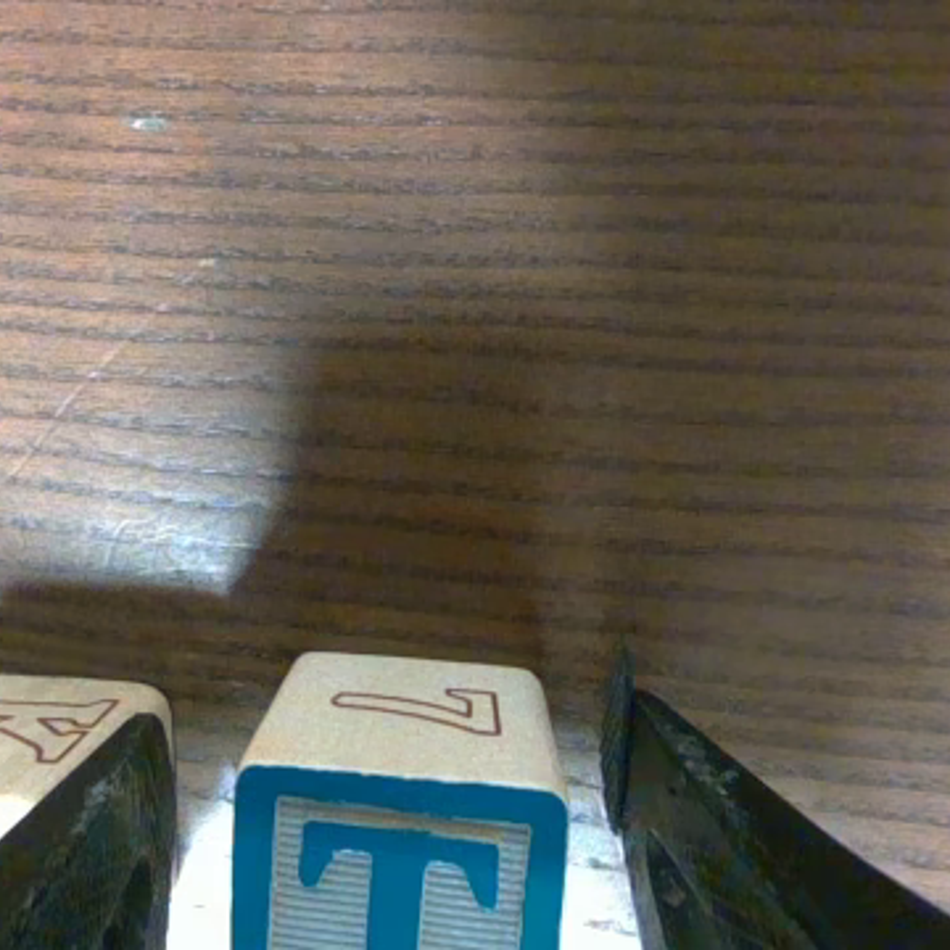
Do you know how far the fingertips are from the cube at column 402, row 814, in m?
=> 0.021 m
